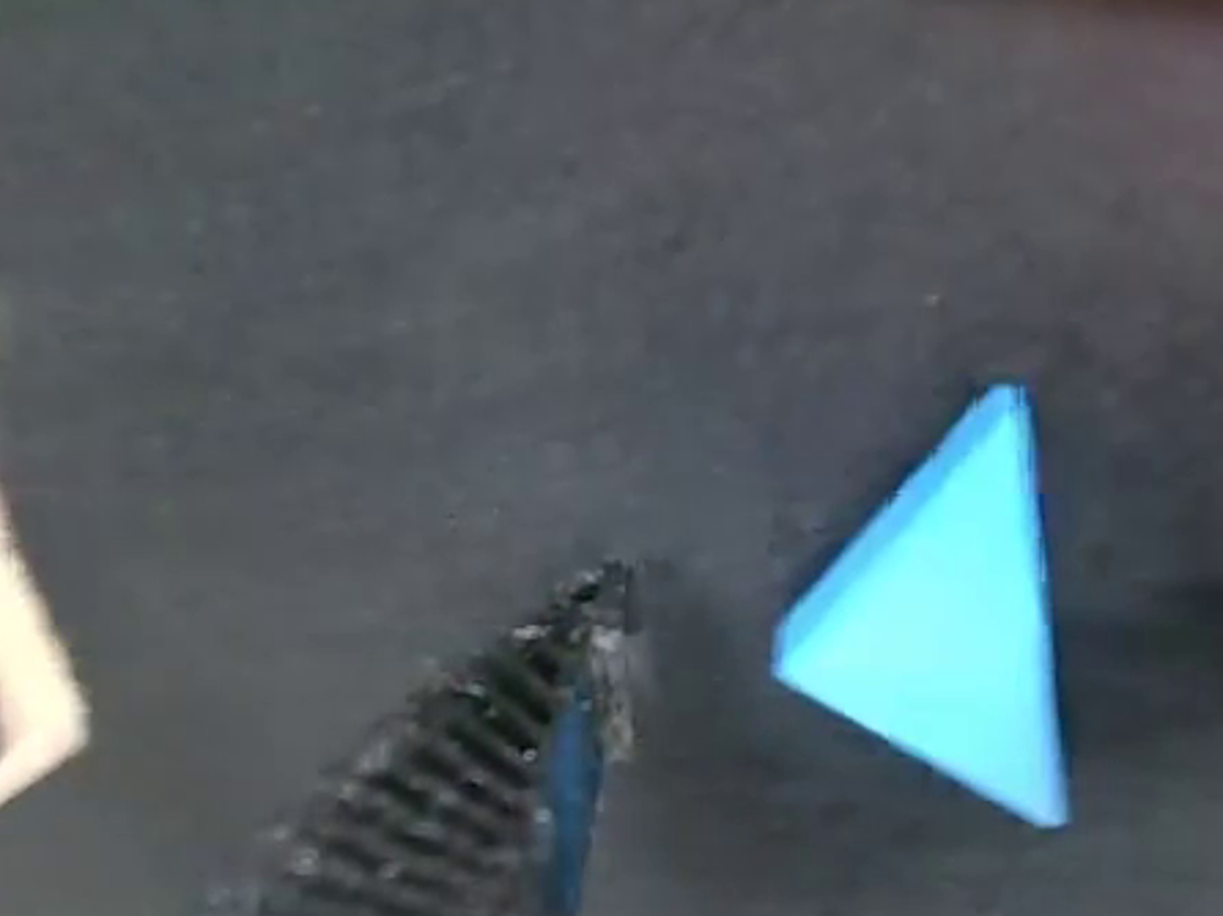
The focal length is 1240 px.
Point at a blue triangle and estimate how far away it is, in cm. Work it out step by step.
Pixel: (947, 610)
Edges: (778, 628), (1048, 602)
Size in the image = √((1048 − 778)² + (628 − 602)²) = 271 px
Real size ≈ 2.7 cm
Distance from the camera = focal length × real size / size in the image = 1240 × 2.7 / 271 = 12.4 cm
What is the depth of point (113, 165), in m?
0.111
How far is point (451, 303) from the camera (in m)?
0.115
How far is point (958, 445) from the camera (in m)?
0.113
